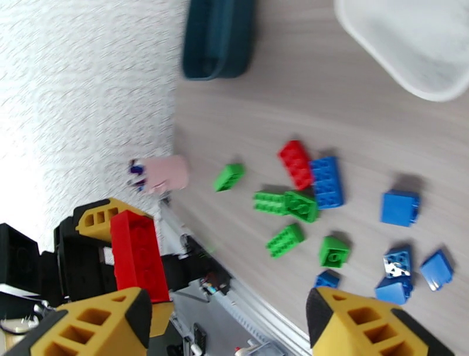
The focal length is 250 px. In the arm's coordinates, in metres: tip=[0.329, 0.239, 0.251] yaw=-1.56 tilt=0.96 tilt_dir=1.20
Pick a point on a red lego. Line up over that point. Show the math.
Red lego: at (137, 260)
Spot straight below the gripper: (395, 206)
Offset right in the image ≈ -0.081 m
Offset up in the image ≈ -0.011 m
Image right, in the arm's axes = (cos(yaw), sin(yaw)) = (cos(-1.56), sin(-1.56)) = (0.011, -1.000)
Image up, in the arm's axes = (-sin(yaw), cos(yaw)) = (1.000, 0.011)
Move = offset right * image right + offset up * image up = -0.081 * (0.011, -1.000) + (-0.011) * (1.000, 0.011) = (-0.012, 0.081) m
New position = tip + move = (0.329, 0.239) + (-0.012, 0.081) = (0.317, 0.320) m
Length of the move = sqrt((-0.012)^2 + 0.081^2) = 0.082 m
Already lined up (within 0.02 m)? 0.082 >= 0.02, so no
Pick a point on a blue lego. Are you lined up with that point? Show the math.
Blue lego: at (326, 185)
Spot straight below the gripper: (395, 206)
Offset right in the image ≈ -0.099 m
Offset up in the image ≈ 0.007 m
Image right, in the arm's axes = (cos(yaw), sin(yaw)) = (cos(-1.56), sin(-1.56)) = (0.011, -1.000)
Image up, in the arm's axes = (-sin(yaw), cos(yaw)) = (1.000, 0.011)
Move = offset right * image right + offset up * image up = -0.099 * (0.011, -1.000) + 0.007 * (1.000, 0.011) = (0.006, 0.099) m
New position = tip + move = (0.329, 0.239) + (0.006, 0.099) = (0.335, 0.338) m
Length of the move = sqrt(0.006^2 + 0.099^2) = 0.099 m
Lined up (within 0.02 m)? 0.099 >= 0.02, so no
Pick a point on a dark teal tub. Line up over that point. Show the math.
Dark teal tub: at (228, 30)
Spot straight below the gripper: (395, 206)
Offset right in the image ≈ -0.231 m
Offset up in the image ≈ 0.239 m
Image right, in the arm's axes = (cos(yaw), sin(yaw)) = (cos(-1.56), sin(-1.56)) = (0.011, -1.000)
Image up, in the arm's axes = (-sin(yaw), cos(yaw)) = (1.000, 0.011)
Move = offset right * image right + offset up * image up = -0.231 * (0.011, -1.000) + 0.239 * (1.000, 0.011) = (0.236, 0.234) m
New position = tip + move = (0.329, 0.239) + (0.236, 0.234) = (0.565, 0.473) m
Length of the move = sqrt(0.236^2 + 0.234^2) = 0.332 m
Already lined up (within 0.02 m)? 0.332 >= 0.02, so no
